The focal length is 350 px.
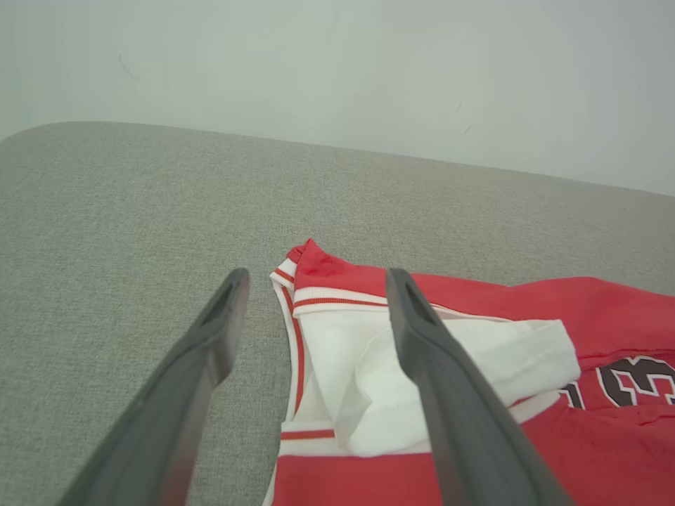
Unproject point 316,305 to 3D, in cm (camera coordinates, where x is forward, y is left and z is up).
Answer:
(19.7, 1.2, -3.0)

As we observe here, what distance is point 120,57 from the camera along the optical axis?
18.90 inches

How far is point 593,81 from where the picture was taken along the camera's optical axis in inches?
22.90

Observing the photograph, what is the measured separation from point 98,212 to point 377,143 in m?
0.474

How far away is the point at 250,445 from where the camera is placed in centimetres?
16.7

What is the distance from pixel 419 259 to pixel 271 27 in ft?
1.390

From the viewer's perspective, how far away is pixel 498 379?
159 mm

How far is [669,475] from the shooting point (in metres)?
0.186

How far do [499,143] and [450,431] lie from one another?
0.682m

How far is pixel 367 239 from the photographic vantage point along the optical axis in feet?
0.927

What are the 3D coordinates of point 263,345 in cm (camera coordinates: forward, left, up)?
(20.1, 4.4, -5.5)

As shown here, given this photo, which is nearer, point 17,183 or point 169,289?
point 169,289

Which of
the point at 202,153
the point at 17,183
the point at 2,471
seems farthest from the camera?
the point at 202,153

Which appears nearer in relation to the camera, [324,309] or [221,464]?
[221,464]

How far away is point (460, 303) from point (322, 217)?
0.130m

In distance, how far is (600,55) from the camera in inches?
21.86

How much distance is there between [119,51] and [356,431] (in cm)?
60.5

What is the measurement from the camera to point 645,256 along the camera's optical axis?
36.0 cm

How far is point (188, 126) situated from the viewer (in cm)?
55.9

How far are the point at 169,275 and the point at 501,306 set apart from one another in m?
0.221

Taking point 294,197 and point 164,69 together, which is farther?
point 164,69

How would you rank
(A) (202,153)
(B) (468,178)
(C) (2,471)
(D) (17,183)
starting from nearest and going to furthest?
(C) (2,471) → (D) (17,183) → (A) (202,153) → (B) (468,178)

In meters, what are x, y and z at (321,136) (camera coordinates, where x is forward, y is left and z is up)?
(0.596, 0.029, 0.205)
